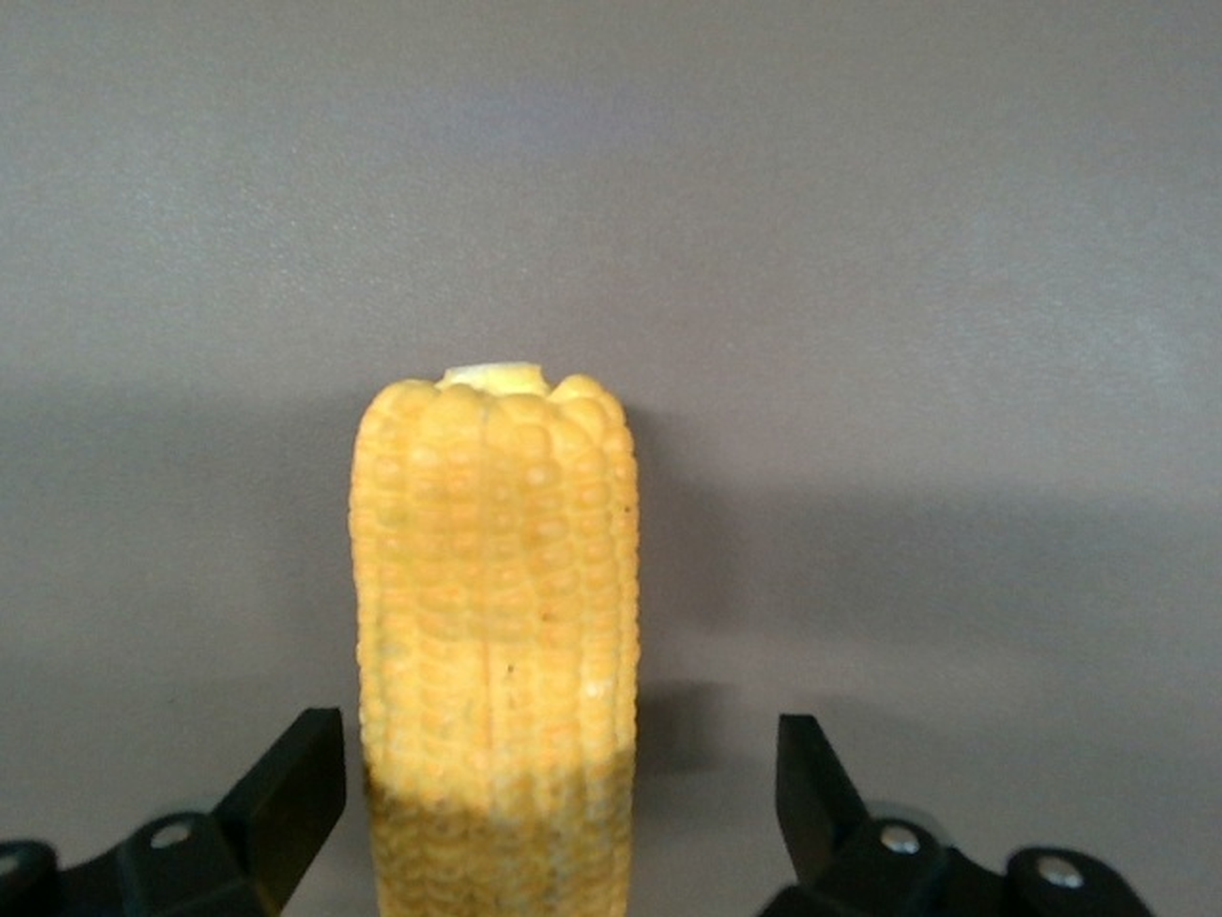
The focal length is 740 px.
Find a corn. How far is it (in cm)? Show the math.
Position in the image: (493, 478)
Edges: (359, 642), (636, 638)
Span in pixels = sqrt((636 - 359)^2 + (642 - 638)^2) = 277 px
Actual span: about 4.7 cm
Depth = focal length * actual span / span in pixels = 740 * 4.7 / 277 = 12.6 cm
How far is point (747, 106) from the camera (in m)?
0.150
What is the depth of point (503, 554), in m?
0.116
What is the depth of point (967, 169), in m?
0.152
